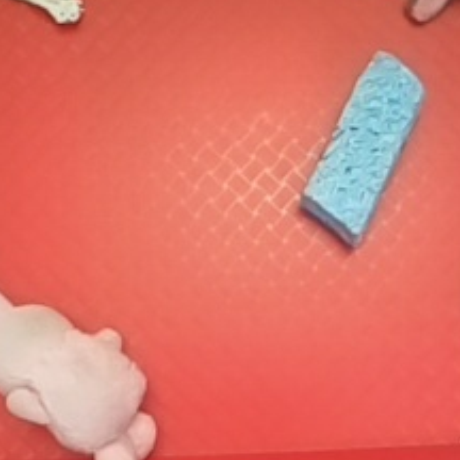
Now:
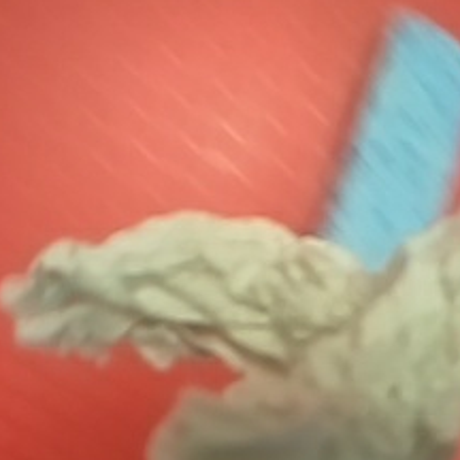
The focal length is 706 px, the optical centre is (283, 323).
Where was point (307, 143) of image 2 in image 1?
[311, 129]
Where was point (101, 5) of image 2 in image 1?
[197, 27]
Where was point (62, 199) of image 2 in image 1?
[149, 137]
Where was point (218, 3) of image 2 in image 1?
[269, 36]
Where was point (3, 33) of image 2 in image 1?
[134, 34]
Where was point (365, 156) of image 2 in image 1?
[342, 132]
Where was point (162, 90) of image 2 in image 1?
[225, 82]
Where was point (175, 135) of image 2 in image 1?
[228, 110]
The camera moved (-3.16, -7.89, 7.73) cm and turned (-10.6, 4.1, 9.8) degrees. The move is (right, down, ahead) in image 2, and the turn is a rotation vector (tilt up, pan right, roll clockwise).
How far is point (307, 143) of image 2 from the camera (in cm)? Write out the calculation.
Match in image 1: (311, 129)
Lens distortion: small
Without the rotation = (311, 129) rotated by (10.6, -4.1, -9.8) degrees = (213, -18)
Shift in y = -18 - 143 = -161 px
Pixels from centre = -18 - 323 = -341 px
Depth = (focal length · move down - pixels from centre · move ahead) / shift = (706 · (-7.89) - (-341) · 7.73) / (-161) = (-5570.34 - (-2635.93)) / (-161) = -2934.41 / (-161) = 18.2 cm
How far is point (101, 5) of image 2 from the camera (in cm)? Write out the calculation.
Match in image 1: (197, 27)
Lens distortion: too large to triangulate
Estimated depth ≈ 17.2 cm
